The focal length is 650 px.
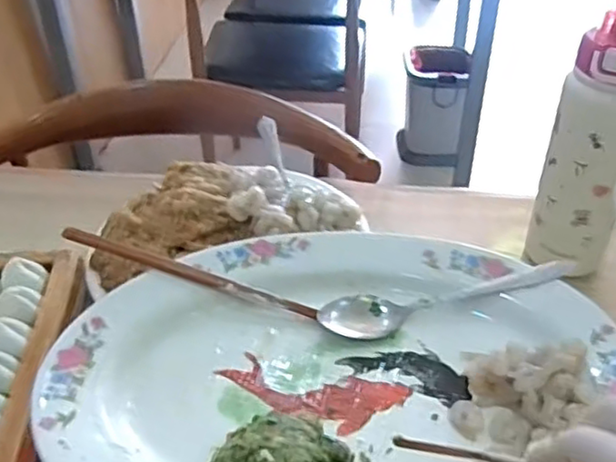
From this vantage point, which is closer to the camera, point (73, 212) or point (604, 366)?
point (604, 366)

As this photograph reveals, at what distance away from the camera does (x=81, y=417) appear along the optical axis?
37.8 centimetres

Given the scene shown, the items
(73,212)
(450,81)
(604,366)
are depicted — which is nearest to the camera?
(604,366)

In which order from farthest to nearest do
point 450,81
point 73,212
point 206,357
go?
point 450,81 → point 73,212 → point 206,357

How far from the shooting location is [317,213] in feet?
1.943

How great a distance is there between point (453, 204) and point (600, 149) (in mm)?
263

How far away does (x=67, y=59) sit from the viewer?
2.030m

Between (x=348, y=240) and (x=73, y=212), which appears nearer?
(x=348, y=240)

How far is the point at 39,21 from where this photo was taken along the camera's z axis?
1.887 meters

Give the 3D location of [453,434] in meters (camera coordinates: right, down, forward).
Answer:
(0.087, 0.120, 0.374)

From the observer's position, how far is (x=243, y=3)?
7.709 feet

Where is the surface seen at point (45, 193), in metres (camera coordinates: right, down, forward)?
(-0.288, -0.041, 0.773)

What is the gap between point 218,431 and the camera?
38.6 centimetres

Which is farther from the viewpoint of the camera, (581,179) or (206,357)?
(581,179)

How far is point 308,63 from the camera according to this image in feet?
6.620

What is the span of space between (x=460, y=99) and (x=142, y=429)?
1749mm

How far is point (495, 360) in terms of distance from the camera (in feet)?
1.262

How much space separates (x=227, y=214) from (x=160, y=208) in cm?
6.0

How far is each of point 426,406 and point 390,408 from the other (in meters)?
0.023

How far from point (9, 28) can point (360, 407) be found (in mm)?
1740

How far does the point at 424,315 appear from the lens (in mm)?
446

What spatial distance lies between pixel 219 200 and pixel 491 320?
0.819 feet

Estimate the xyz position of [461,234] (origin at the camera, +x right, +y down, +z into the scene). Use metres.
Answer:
(0.184, 0.005, 0.760)
